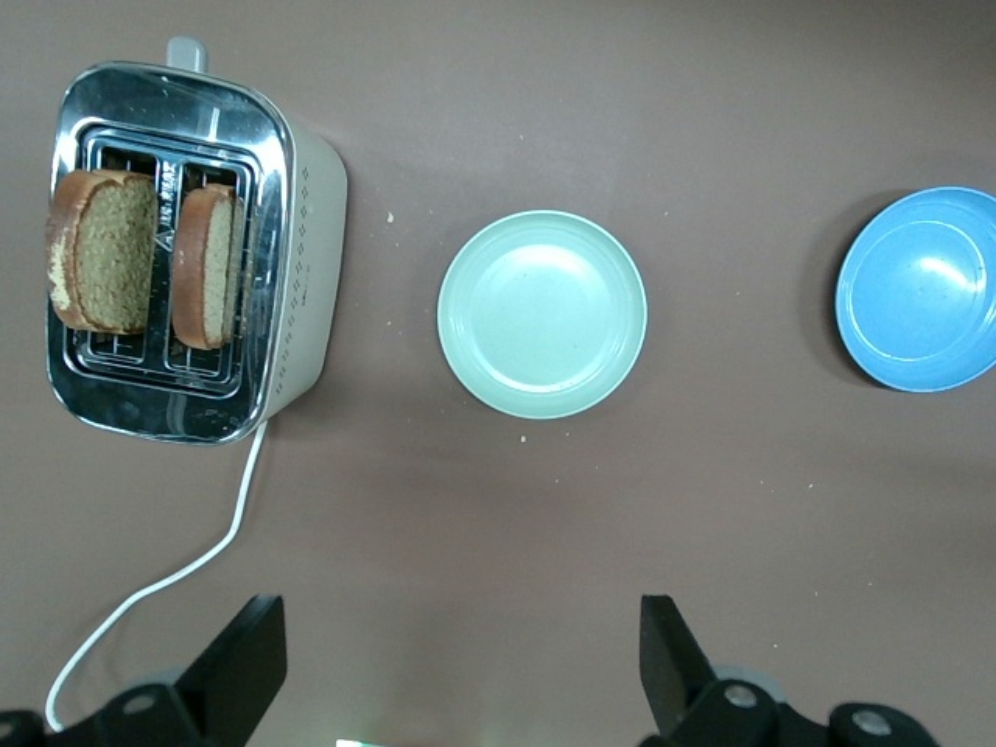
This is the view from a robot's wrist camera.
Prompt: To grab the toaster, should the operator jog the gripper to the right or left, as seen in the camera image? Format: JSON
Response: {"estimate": "left"}

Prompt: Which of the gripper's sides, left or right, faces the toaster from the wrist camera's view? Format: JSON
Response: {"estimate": "left"}

